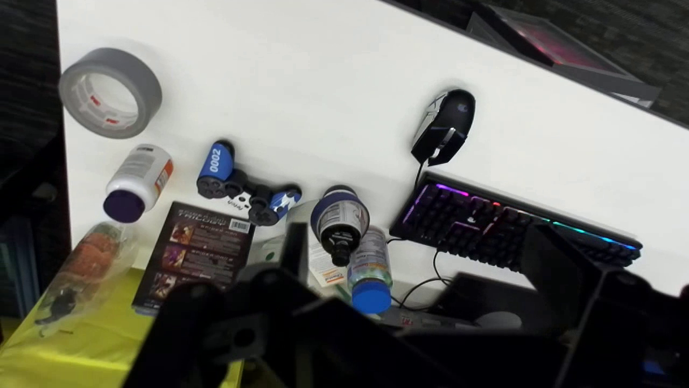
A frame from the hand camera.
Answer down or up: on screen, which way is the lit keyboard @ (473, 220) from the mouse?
Down
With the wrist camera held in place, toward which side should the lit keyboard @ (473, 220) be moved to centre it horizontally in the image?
Left
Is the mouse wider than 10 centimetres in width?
No
